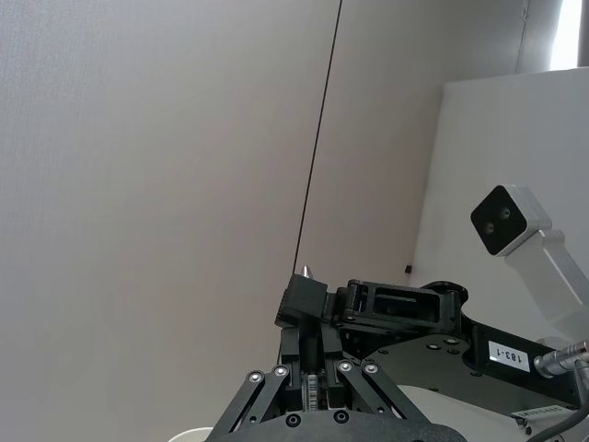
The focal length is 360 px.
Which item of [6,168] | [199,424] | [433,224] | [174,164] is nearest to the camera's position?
[6,168]

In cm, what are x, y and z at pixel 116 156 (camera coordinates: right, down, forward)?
(-17.4, -5.8, 34.8)

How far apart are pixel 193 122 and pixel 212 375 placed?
1.043 feet

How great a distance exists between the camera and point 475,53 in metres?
0.89

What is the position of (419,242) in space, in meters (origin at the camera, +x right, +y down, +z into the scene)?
(0.285, 0.062, 0.839)

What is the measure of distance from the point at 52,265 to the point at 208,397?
0.26 meters

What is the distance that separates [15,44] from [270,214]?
1.053 feet

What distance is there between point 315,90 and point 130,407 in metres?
0.48

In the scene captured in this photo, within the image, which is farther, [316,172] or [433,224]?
[433,224]

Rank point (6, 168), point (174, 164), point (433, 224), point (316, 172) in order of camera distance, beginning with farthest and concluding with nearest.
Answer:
point (433, 224)
point (316, 172)
point (174, 164)
point (6, 168)

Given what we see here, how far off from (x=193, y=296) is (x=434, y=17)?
2.468 feet

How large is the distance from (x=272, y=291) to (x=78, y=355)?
258mm

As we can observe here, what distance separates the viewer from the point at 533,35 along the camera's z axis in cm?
97.8

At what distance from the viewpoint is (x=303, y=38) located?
52.8cm

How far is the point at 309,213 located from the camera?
571 millimetres

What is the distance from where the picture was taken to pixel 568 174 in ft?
2.13

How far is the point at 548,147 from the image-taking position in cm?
67.5

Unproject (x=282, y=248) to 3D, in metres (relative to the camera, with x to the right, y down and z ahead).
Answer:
(-0.019, 0.048, 0.537)

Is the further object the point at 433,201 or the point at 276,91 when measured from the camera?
the point at 433,201

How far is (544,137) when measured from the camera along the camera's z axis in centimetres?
67.9

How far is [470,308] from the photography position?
756 millimetres

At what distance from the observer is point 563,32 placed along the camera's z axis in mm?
989

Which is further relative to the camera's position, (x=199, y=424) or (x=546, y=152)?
(x=546, y=152)
